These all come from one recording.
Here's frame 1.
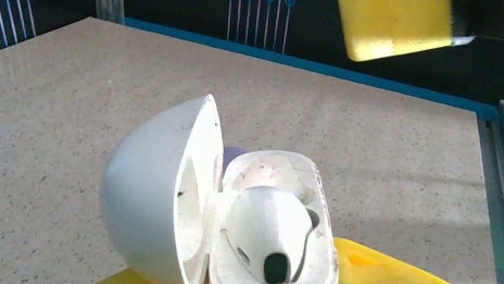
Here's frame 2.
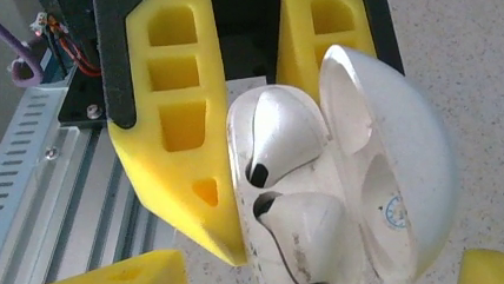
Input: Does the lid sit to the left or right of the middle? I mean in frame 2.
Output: right
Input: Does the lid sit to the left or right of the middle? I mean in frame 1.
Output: left
